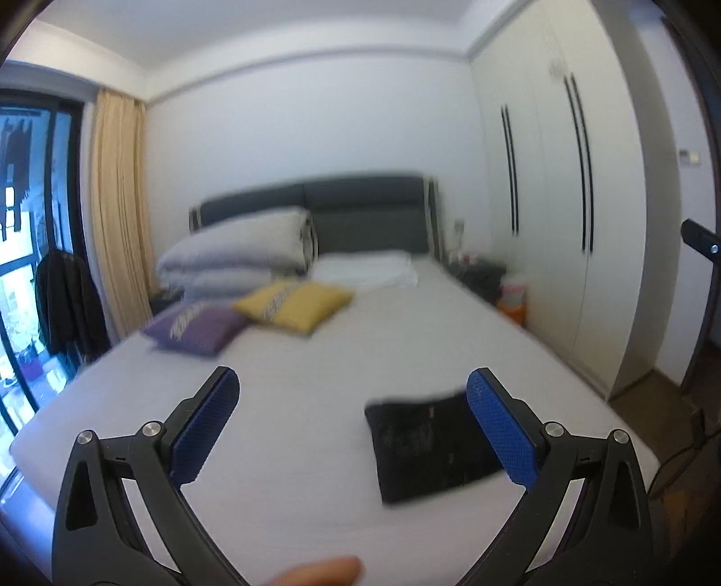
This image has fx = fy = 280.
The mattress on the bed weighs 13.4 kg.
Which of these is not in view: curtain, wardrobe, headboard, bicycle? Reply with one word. Bicycle
Which is farther out, the purple cushion seen at (194, 325) or the spot at (175, 133)? Answer in a sentence. Of the purple cushion seen at (194, 325) and the spot at (175, 133), the camera is farther from the spot at (175, 133).
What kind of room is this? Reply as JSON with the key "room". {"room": "bedroom"}
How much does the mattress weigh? The mattress weighs 13.4 kg.
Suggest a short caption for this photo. Gripper over a bed in a bedroom
Check whether the distance from the camera to the folded grey quilt seen at (235, 257) is below 300 cm. Return a boolean. True
